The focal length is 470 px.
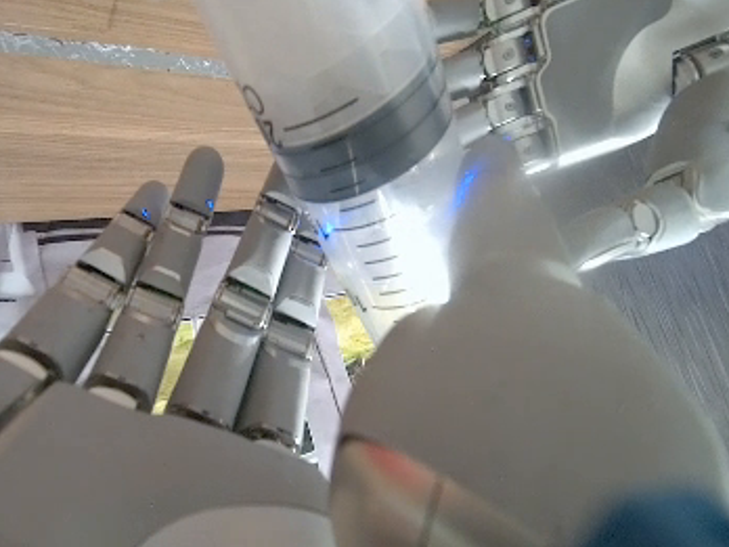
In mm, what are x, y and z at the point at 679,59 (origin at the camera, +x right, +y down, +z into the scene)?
(125, -80, 232)

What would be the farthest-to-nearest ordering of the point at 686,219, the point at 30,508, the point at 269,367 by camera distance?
the point at 686,219
the point at 269,367
the point at 30,508

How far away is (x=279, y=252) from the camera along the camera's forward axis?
13.1cm

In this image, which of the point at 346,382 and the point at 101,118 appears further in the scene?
the point at 346,382

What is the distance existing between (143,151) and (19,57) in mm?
156

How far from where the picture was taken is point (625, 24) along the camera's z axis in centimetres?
22.7

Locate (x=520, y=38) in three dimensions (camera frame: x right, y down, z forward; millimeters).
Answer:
(65, -94, 232)

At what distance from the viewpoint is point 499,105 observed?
0.761 ft

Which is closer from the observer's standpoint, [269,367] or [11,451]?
[11,451]

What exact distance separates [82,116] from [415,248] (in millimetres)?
352

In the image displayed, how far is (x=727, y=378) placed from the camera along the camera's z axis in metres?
1.721

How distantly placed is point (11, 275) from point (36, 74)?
0.235 metres

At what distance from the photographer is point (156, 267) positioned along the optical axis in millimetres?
111

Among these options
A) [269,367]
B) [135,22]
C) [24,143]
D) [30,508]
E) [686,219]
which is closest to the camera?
[30,508]

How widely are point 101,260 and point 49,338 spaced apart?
25mm

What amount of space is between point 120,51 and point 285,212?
0.266 meters

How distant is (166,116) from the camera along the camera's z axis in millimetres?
403

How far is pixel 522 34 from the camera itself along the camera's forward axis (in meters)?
0.232

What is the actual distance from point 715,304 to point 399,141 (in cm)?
194.7

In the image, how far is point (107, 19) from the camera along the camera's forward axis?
287 millimetres

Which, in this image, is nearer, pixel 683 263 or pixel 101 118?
pixel 101 118

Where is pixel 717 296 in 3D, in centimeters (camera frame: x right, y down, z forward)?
(106.7, 7.7, 174.4)

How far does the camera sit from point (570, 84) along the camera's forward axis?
23.0 cm
